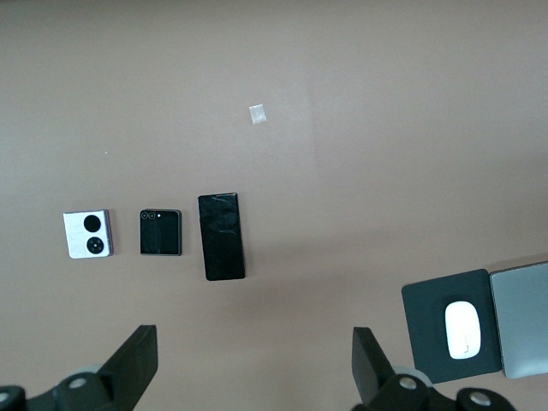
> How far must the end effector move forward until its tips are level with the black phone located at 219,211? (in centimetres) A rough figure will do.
It's 43 cm.
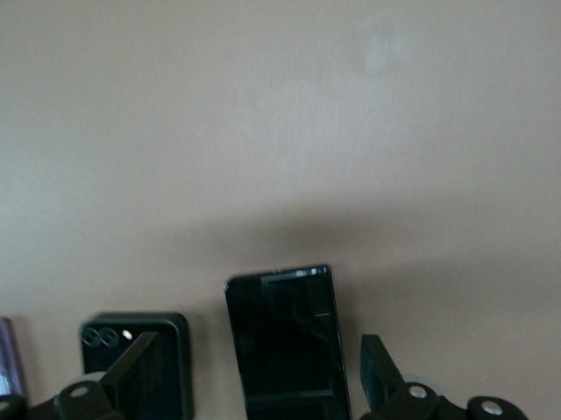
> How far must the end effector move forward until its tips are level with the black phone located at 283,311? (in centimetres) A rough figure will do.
It's 5 cm.
